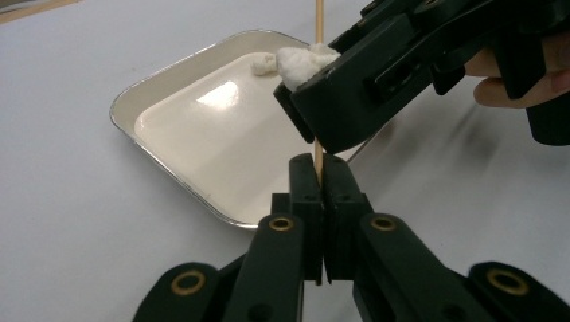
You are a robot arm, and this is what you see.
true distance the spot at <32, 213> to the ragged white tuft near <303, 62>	6.5 inches
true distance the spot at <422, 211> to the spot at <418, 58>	3.8 inches
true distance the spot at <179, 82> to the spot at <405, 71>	7.0 inches
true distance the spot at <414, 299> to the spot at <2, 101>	11.7 inches
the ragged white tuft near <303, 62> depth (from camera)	3.7 inches
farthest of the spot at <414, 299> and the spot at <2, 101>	The spot at <2, 101>
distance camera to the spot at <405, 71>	3.4 inches
